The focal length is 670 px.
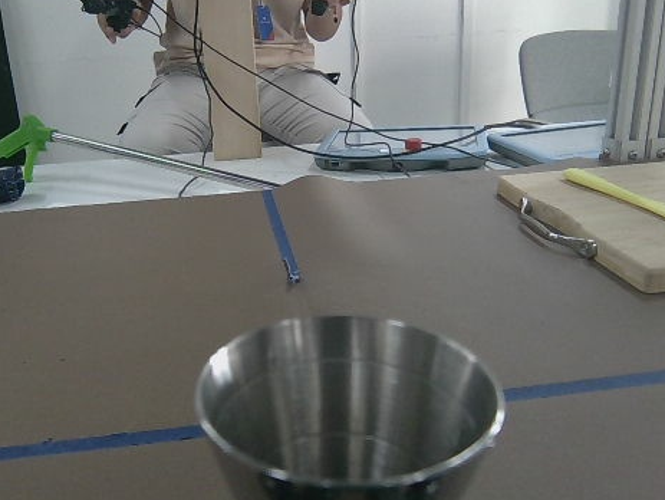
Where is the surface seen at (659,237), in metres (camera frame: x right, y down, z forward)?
(0.225, -0.009, 0.475)

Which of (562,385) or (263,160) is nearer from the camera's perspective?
(562,385)

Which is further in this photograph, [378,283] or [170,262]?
[170,262]

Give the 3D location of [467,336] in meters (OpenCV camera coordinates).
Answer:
(0.077, 0.049, 0.388)

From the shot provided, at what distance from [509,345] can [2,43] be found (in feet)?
7.57

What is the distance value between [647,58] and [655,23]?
1.28 inches

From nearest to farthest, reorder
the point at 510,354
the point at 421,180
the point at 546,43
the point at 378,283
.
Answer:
the point at 510,354
the point at 378,283
the point at 421,180
the point at 546,43

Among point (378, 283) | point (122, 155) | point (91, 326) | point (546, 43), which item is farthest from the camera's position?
point (546, 43)

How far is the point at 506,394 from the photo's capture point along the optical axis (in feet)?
1.09

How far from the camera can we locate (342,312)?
421 mm

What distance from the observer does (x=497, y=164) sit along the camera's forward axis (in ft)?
3.80

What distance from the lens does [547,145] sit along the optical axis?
3.747ft

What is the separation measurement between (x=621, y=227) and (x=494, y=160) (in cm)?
68.8

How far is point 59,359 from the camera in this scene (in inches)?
14.75

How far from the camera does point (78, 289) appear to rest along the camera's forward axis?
1.533ft

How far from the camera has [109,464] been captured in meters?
0.29

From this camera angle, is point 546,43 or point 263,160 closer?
point 263,160

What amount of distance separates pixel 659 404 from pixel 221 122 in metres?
1.03

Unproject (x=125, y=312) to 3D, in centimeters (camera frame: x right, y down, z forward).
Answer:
(-13.5, 4.1, 43.0)

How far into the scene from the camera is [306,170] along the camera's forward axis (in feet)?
3.85

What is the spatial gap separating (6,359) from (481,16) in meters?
2.56

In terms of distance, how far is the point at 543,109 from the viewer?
2275mm

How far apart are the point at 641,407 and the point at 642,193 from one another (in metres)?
0.30
